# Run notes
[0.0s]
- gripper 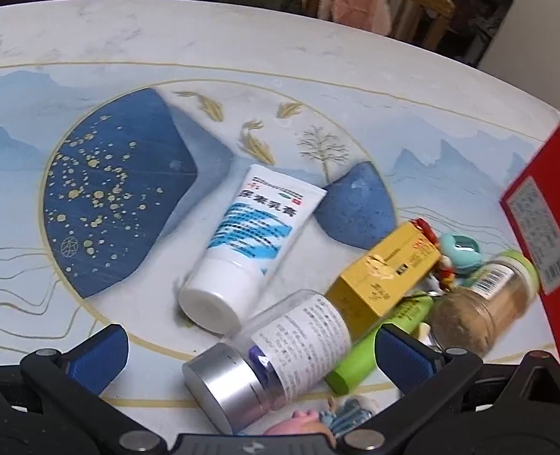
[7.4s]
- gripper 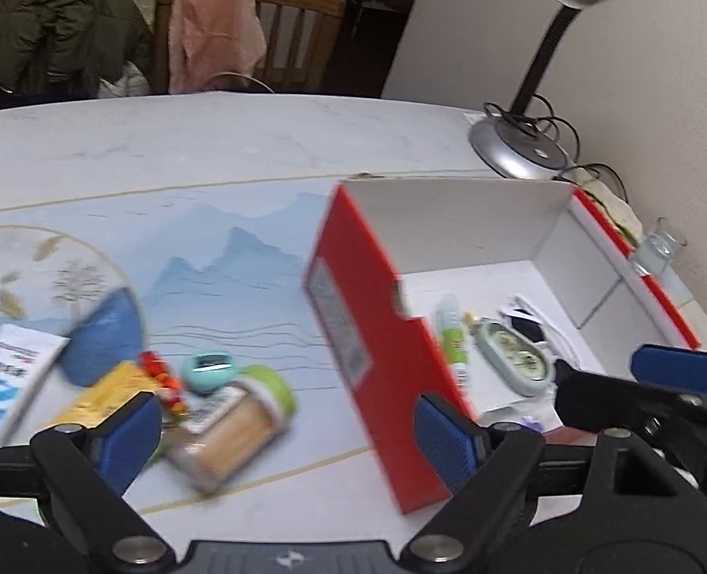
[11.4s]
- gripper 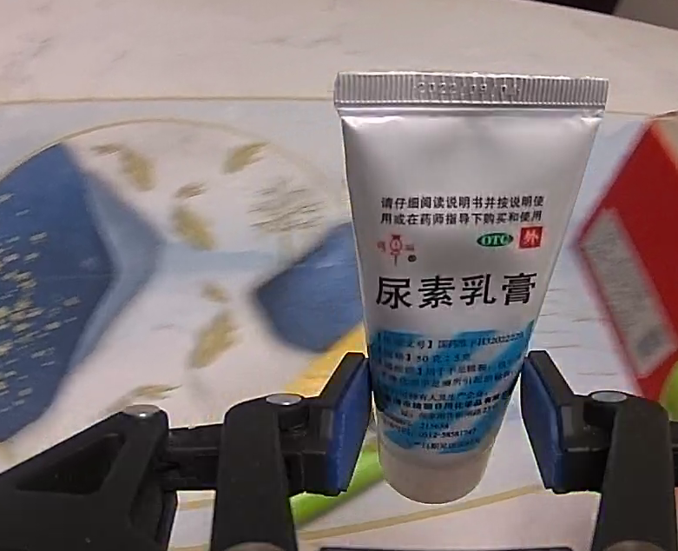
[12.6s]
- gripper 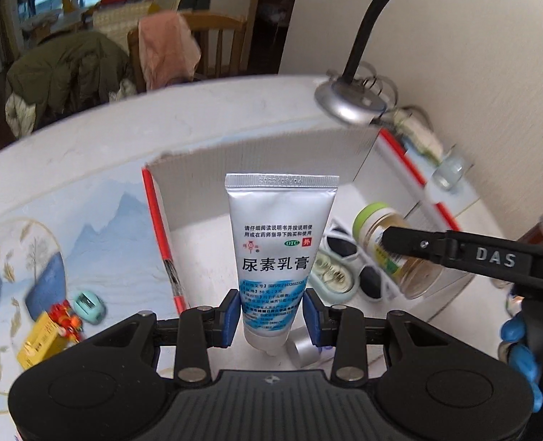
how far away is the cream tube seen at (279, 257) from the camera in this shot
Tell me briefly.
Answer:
0.115 meters or so.
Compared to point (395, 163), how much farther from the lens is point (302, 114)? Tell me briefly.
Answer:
Around 0.181 meters deeper.
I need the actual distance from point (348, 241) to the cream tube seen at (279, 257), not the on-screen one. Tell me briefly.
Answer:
It comes to 0.229 meters.
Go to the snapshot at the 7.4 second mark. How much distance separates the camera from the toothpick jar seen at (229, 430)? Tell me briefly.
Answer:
Approximately 0.285 meters.
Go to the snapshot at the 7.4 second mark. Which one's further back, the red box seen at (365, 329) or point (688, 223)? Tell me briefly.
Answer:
Probably point (688, 223).
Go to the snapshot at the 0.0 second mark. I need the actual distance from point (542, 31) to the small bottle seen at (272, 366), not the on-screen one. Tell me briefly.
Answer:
It's about 1.215 meters.
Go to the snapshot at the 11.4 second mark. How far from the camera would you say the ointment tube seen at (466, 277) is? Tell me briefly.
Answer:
It's about 0.115 meters away.
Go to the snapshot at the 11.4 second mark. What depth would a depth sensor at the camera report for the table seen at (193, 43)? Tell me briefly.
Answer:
It's 0.474 meters away.
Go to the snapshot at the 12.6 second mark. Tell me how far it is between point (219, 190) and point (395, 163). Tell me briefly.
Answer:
It's about 0.215 meters.
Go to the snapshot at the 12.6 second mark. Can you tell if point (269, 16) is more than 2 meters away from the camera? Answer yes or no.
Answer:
Yes
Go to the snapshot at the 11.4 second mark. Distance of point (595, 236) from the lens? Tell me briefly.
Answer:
0.386 meters or so.
